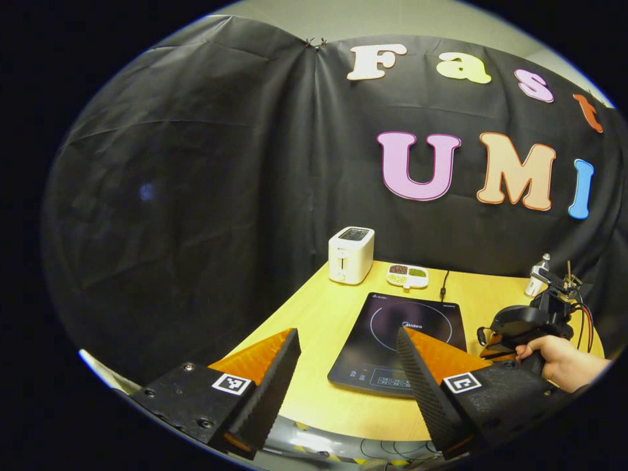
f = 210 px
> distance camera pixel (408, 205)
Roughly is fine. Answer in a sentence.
The range from the camera to pixel (408, 205) is 72cm.
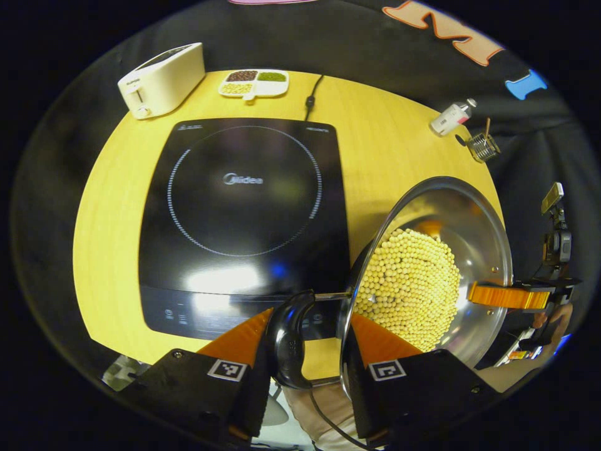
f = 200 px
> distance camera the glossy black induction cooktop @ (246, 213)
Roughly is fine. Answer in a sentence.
The range from the camera to the glossy black induction cooktop @ (246, 213) is 23cm.
